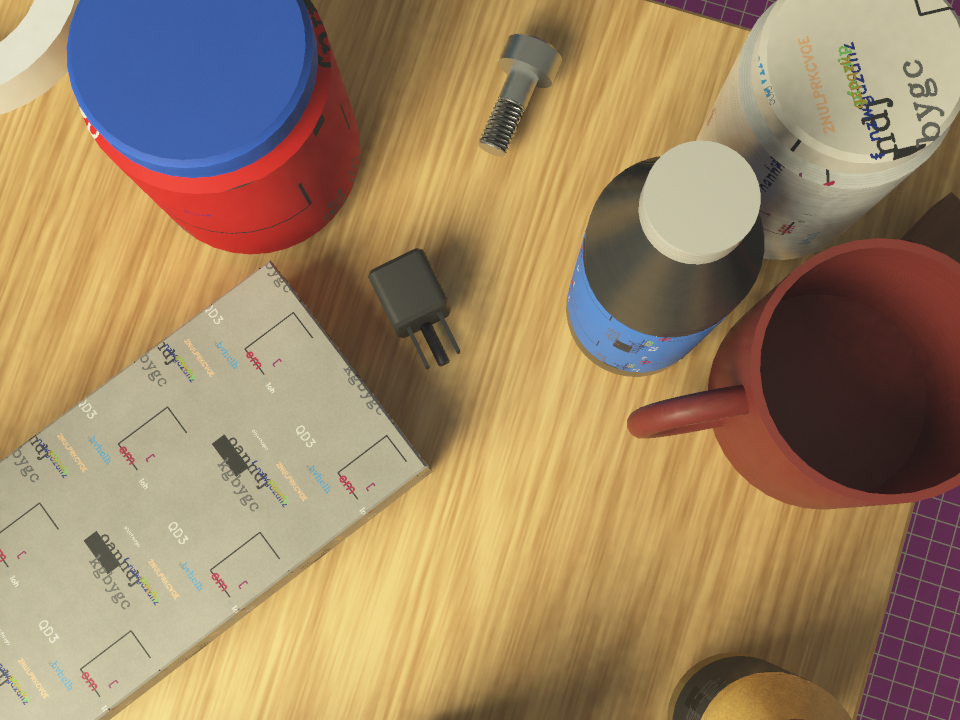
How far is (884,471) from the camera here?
48.9 centimetres

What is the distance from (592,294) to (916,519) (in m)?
0.940

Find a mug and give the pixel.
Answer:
[838,381]

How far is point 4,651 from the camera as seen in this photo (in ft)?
1.479

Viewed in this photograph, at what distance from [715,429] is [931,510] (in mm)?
838

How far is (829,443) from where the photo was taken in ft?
1.611

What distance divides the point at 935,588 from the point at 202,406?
96.1cm

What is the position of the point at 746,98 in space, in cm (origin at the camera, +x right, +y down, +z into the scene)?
(8.1, -8.0, 39.9)

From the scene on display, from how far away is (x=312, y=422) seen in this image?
46.0 cm

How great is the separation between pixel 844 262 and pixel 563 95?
0.138 m

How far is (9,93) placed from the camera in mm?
503

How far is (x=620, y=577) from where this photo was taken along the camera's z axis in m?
0.489

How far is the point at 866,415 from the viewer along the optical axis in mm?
492

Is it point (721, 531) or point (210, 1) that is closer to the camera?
point (210, 1)

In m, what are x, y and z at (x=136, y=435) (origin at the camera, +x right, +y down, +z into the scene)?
(-0.121, 0.027, 0.460)

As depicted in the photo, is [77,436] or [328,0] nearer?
[77,436]

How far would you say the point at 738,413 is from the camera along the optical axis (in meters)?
0.424

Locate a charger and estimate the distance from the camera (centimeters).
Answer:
(414, 301), 47.4 centimeters

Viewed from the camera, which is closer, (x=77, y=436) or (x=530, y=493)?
(x=77, y=436)
